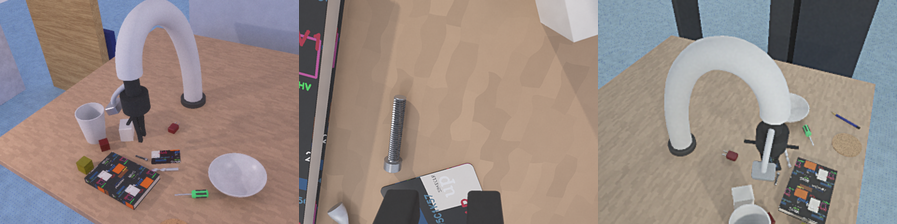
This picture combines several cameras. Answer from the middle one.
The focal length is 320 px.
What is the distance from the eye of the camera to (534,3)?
0.442 ft

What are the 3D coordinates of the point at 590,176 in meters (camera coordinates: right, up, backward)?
(0.077, -0.035, -0.166)

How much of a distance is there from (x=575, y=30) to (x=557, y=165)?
9.3cm

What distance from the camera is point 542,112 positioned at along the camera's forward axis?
0.505 ft

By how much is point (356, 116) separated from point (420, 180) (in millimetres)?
48

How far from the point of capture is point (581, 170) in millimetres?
165

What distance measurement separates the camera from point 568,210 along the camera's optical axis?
0.576 ft

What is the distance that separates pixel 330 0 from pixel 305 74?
0.104 feet

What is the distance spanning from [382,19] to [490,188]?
10.4 cm

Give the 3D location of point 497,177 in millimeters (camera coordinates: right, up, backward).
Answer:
(27, -36, -170)

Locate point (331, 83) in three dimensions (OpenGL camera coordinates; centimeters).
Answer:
(-5.6, 1.4, -15.4)

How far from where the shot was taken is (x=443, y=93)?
0.154 metres

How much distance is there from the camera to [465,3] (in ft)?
0.449

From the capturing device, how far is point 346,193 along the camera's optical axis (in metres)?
0.181

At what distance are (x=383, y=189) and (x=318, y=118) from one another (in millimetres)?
53

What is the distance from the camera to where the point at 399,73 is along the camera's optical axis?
0.151m

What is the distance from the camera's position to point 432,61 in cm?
14.8
